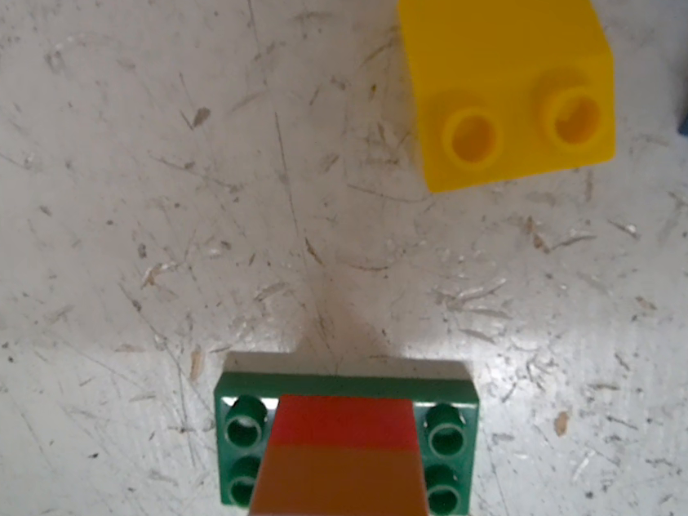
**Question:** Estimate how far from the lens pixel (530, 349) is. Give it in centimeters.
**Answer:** 13.8

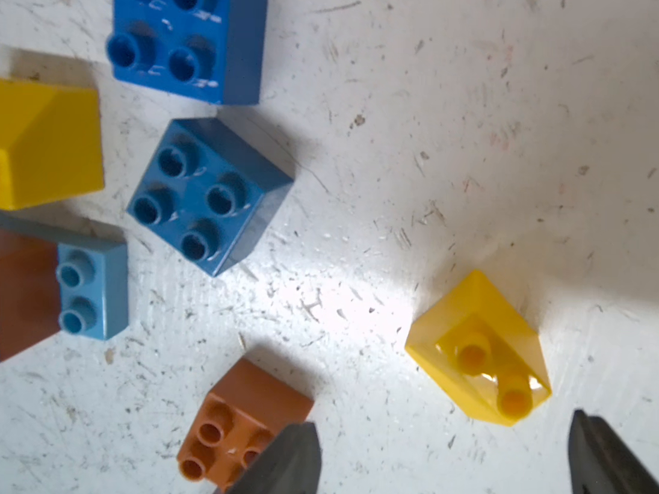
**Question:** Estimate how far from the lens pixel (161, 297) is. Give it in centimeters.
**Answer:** 17.0

